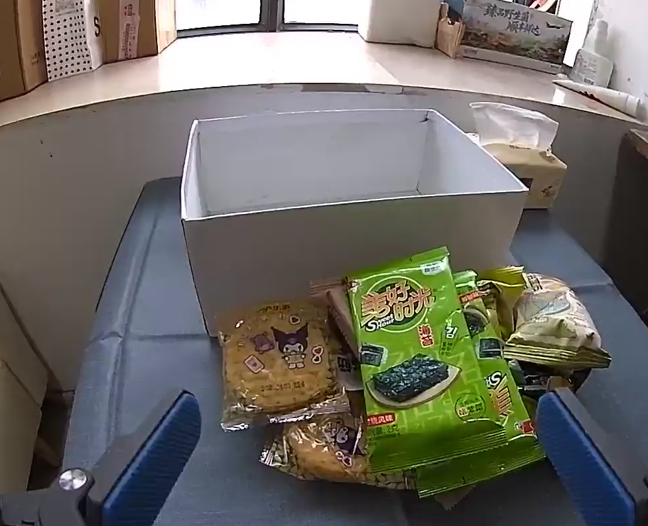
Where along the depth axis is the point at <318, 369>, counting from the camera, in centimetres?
Approx. 27.0 cm.

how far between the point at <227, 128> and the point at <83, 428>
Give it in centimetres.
Approx. 33.2 cm.

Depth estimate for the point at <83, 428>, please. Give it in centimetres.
Approx. 26.3 cm.

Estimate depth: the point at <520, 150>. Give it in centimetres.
Approx. 49.2 cm.

